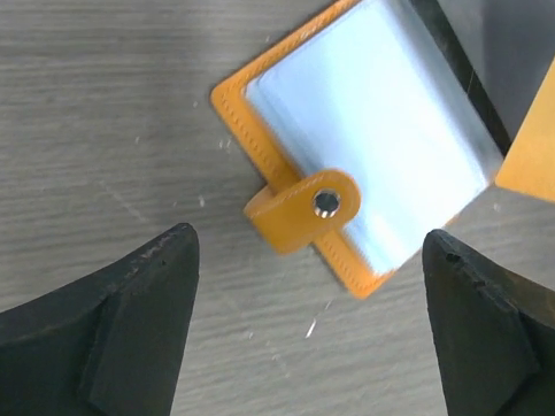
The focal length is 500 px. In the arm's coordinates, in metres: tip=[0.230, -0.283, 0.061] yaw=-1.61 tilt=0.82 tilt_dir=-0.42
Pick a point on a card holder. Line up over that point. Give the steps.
Card holder: at (282, 210)
Going straight down, the gripper lands at: (280, 223)
Offset right in the picture ~ 0.001 m
Offset up in the picture ~ 0.005 m
Picture right, in the arm's axes = (cos(yaw), sin(yaw)) = (cos(-1.61), sin(-1.61)) = (-0.039, -0.999)
Picture up, in the arm's axes = (-sin(yaw), cos(yaw)) = (0.999, -0.039)
Move = offset right * picture right + offset up * picture up = 0.001 * (-0.039, -0.999) + 0.005 * (0.999, -0.039) = (0.005, -0.001) m
New position = tip + move = (0.230, -0.283) + (0.005, -0.001) = (0.235, -0.284) m
Length of the move = sqrt(0.005**2 + (-0.001)**2) = 0.005 m
Lined up before moving (within 0.02 m)? 0.005 < 0.02, so yes
